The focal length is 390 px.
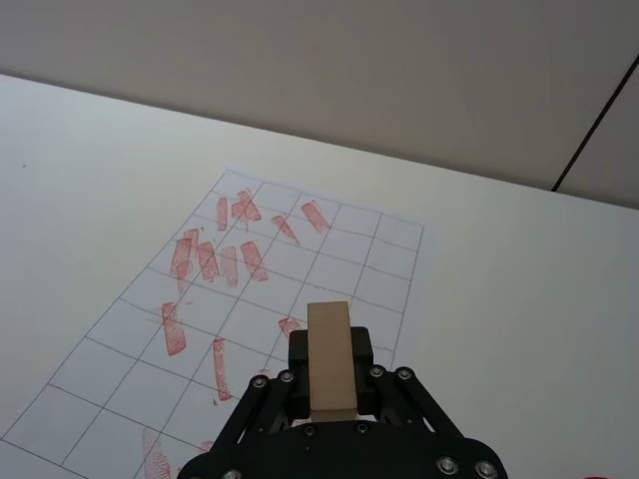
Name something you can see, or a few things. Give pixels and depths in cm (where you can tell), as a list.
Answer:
- paper (339, 249): 33.4 cm
- stamp (329, 359)

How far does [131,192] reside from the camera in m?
0.361

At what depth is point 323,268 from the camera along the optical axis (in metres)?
0.322

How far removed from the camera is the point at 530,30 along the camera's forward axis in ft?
1.093

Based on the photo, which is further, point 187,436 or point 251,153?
point 251,153

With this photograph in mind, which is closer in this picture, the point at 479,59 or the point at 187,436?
the point at 187,436

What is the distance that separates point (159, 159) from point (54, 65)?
0.223 metres

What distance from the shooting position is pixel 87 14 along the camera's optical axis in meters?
0.422

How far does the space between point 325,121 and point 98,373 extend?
31.7cm

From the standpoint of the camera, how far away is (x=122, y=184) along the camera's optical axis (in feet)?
1.205

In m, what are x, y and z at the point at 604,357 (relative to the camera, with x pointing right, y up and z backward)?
(0.210, -0.088, -0.288)

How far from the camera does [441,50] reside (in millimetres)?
360

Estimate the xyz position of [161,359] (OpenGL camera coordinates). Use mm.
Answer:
(-110, -83, -269)

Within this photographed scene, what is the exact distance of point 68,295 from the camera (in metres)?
0.292

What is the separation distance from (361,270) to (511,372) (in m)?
0.131

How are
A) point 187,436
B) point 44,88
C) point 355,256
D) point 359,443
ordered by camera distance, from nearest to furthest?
point 359,443 → point 187,436 → point 355,256 → point 44,88

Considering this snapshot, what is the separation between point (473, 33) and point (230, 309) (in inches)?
12.44

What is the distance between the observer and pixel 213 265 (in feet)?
1.046
